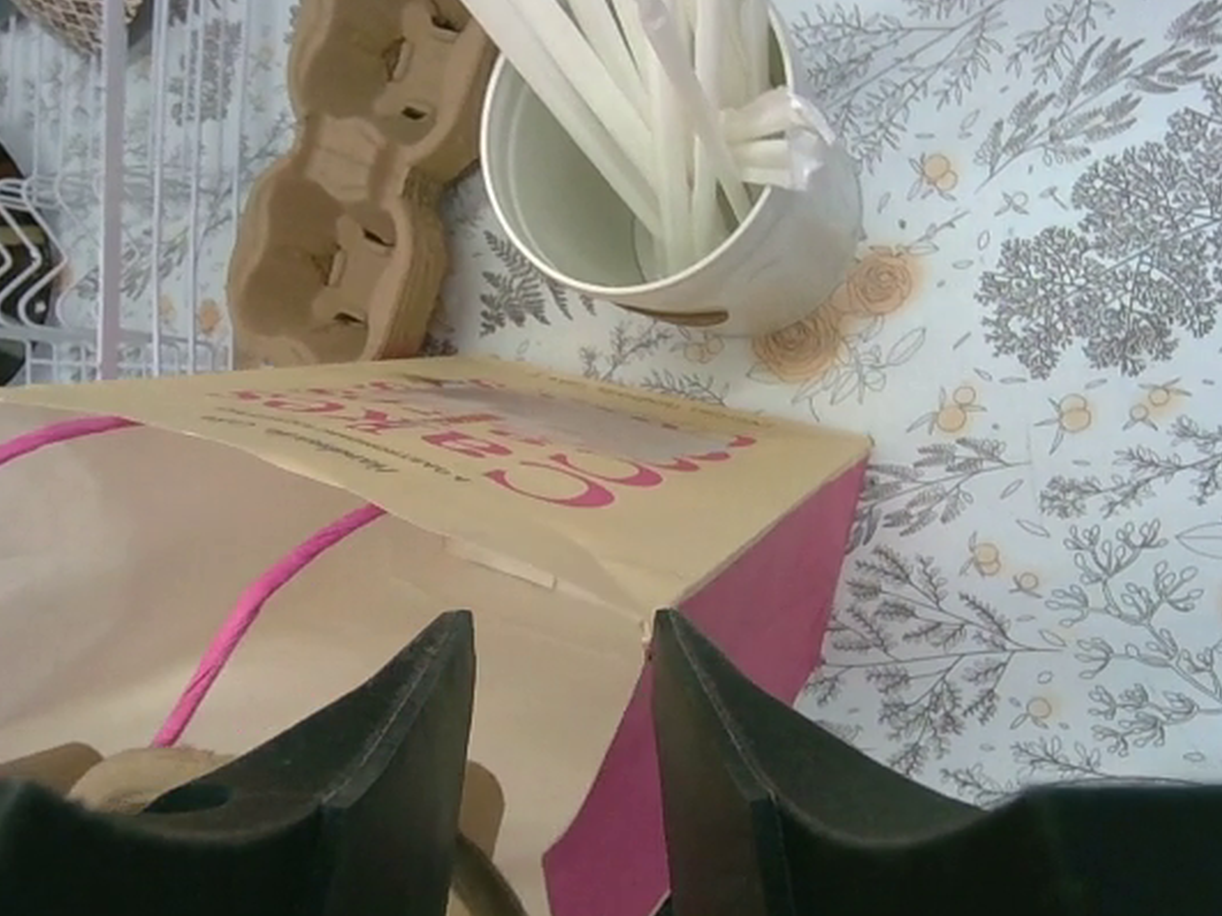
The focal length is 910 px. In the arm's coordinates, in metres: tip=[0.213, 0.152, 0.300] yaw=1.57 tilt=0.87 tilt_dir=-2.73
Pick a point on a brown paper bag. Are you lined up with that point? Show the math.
Brown paper bag: at (551, 509)
Spot straight below the gripper: (620, 608)
Offset right in the image ≈ -0.030 m
Offset up in the image ≈ 0.015 m
Image right, in the arm's axes = (cos(yaw), sin(yaw)) = (cos(1.57), sin(1.57)) = (0.001, 1.000)
Image up, in the arm's axes = (-sin(yaw), cos(yaw)) = (-1.000, 0.001)
Move = offset right · image right + offset up · image up = -0.030 · (0.001, 1.000) + 0.015 · (-1.000, 0.001) = (-0.015, -0.030) m
Target = tip + move = (0.213, 0.152) + (-0.015, -0.030) = (0.198, 0.122) m
Length of the move = √((-0.015)² + (-0.030)²) = 0.034 m
Lined up (within 0.02 m)? 0.034 ≥ 0.02, so no
